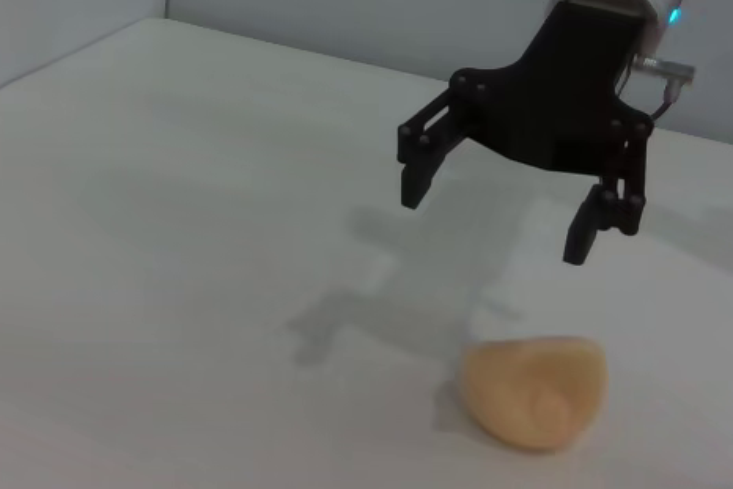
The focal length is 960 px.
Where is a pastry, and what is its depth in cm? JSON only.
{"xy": [535, 392], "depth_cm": 42.7}
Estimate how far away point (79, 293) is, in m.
0.487
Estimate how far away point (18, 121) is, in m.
0.675
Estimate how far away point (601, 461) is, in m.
0.428
